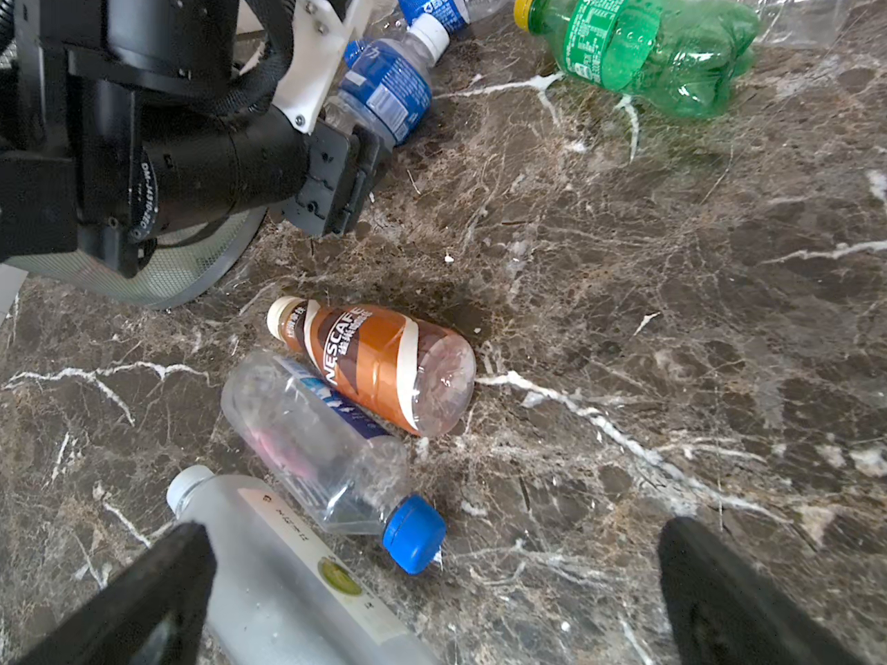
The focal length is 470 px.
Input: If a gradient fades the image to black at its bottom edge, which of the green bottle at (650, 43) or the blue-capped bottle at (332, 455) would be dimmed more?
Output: the blue-capped bottle
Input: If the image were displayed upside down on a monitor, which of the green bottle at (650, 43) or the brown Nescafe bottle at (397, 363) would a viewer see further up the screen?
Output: the brown Nescafe bottle
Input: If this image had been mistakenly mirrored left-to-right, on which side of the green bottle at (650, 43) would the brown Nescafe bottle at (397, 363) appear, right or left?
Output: right
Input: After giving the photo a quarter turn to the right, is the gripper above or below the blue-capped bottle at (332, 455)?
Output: below
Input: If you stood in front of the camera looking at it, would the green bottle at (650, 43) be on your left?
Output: yes
